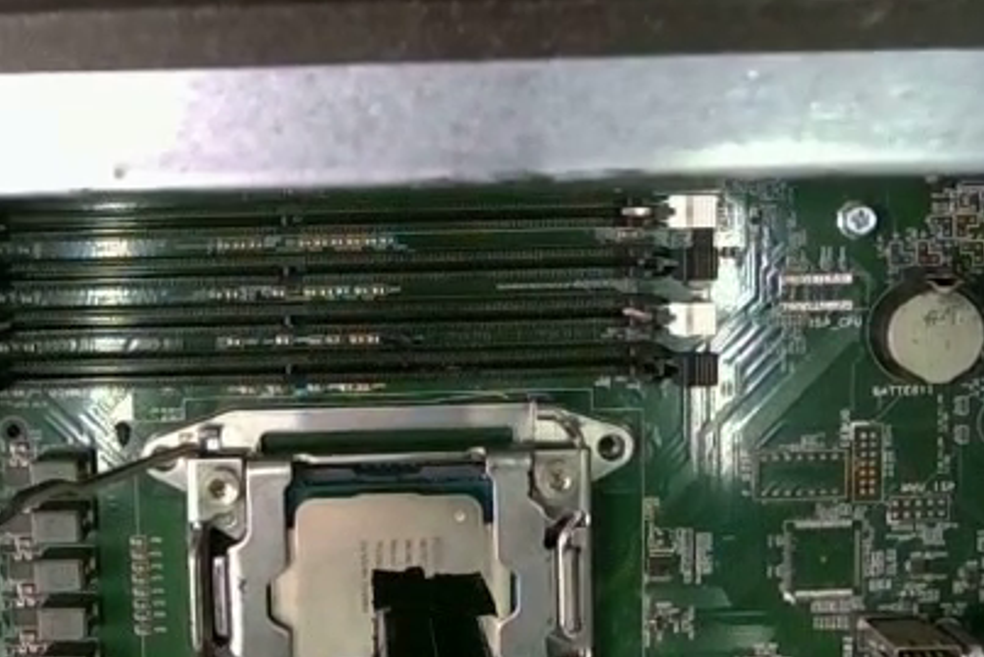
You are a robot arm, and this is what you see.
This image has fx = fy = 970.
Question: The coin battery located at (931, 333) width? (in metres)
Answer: 0.023 metres

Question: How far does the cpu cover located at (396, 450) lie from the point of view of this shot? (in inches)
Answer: 7.9 inches

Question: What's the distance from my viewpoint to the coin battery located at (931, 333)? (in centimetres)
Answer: 19.6 centimetres

